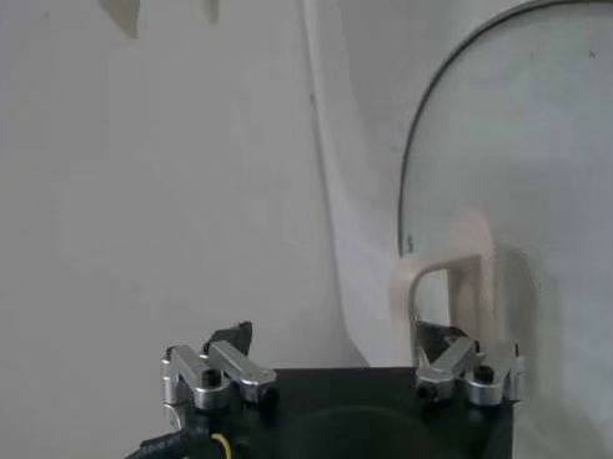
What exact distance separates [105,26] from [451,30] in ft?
1.519

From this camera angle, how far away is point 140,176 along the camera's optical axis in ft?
1.836

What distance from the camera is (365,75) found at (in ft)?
1.244

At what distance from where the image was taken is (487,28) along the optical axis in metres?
0.207

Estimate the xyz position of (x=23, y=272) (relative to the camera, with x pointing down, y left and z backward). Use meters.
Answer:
(0.058, 0.382, -0.554)

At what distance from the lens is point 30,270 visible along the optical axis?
0.556 metres

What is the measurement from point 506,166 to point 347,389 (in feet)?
0.458

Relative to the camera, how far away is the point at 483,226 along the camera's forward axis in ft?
0.786

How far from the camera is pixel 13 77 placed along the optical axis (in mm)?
512

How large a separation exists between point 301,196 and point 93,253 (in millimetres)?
300

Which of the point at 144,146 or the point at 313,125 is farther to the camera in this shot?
the point at 313,125

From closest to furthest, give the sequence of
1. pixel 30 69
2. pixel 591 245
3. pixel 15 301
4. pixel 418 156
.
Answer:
pixel 591 245 → pixel 418 156 → pixel 30 69 → pixel 15 301

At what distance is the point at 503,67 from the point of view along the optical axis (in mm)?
201

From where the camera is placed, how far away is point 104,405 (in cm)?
60.7

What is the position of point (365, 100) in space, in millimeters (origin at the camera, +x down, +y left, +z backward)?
(-122, -56, -390)

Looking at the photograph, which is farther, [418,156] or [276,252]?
[276,252]

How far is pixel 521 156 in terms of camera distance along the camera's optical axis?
0.200m

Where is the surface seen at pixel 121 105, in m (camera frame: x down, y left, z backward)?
(-0.162, 0.242, -0.540)

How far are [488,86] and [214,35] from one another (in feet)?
1.435

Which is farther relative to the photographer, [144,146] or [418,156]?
[144,146]

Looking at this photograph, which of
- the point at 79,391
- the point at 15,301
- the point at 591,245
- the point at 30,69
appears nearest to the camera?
the point at 591,245

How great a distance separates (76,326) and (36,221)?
0.507 feet

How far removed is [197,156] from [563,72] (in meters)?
0.477
